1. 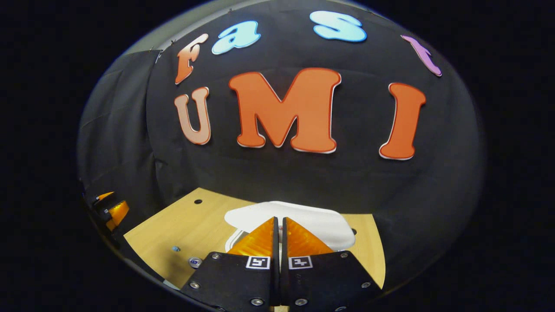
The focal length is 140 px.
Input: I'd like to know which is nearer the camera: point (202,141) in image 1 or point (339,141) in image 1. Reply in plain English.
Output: That would be point (339,141) in image 1.
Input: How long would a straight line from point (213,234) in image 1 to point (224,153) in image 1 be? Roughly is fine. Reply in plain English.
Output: Looks like 16 inches.
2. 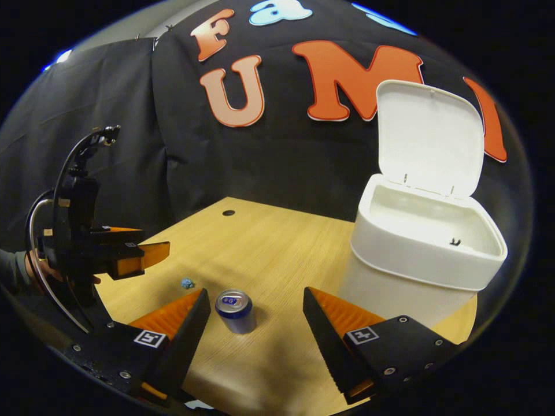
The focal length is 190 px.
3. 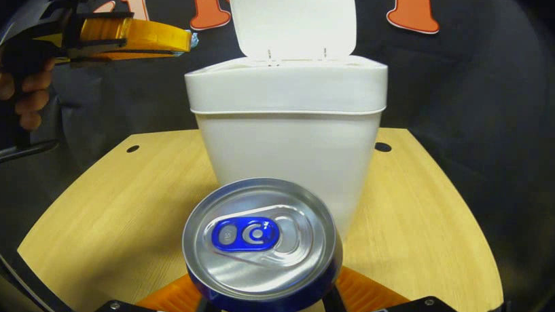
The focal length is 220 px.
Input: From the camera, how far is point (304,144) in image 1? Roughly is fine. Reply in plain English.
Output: Approximately 17 inches.
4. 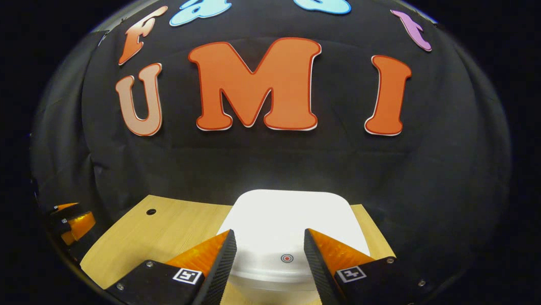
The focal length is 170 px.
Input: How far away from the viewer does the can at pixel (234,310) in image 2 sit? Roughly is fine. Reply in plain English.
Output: The can at pixel (234,310) in image 2 sits about 9 inches away.
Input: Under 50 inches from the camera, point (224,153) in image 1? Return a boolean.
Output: true
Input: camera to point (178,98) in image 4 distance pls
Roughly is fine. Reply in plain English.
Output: It's about 15 inches away.
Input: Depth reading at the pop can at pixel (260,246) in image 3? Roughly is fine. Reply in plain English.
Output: Approximately 3 inches.
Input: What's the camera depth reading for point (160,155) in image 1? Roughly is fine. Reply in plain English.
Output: The camera is 25 inches from point (160,155) in image 1.
